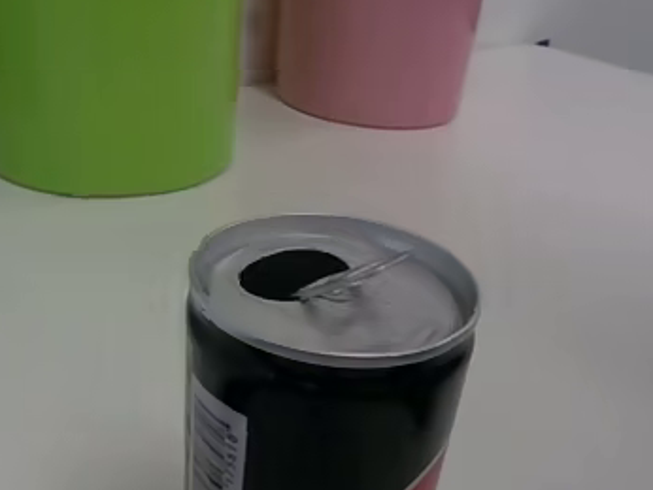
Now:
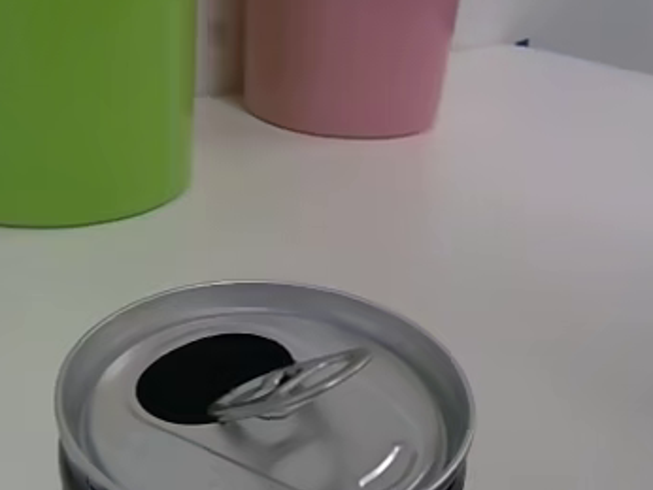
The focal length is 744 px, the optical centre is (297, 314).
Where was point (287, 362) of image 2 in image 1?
[345, 268]
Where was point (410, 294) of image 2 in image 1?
hidden
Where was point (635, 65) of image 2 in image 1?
[652, 67]
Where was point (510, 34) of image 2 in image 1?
[531, 35]
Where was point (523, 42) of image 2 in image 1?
[543, 42]
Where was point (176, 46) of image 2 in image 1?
[224, 35]
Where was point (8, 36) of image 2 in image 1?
[79, 22]
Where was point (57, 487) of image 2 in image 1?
[125, 407]
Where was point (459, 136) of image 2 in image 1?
[478, 128]
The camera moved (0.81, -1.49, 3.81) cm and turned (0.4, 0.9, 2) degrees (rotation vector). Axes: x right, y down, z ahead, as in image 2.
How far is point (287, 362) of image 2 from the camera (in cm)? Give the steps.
Match in image 1: (345, 268)
Lens distortion: small
Without the rotation = (345, 268) rotated by (-0.4, -0.9, -2) degrees = (332, 272)
Shift in y = 272 - 362 = -90 px
Pixels from centre = 272 - 314 = -42 px
Depth = (focal length · move down - pixels from centre · move ahead) / shift = (744 · (-1.49) - (-42) · 3.81) / (-90) = (-1108.56 - (-160.02)) / (-90) = -948.54 / (-90) = 10.5 cm
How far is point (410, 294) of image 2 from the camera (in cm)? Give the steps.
Match in image 1: hidden, so can't triangulate
Depth ≈ 33.2 cm
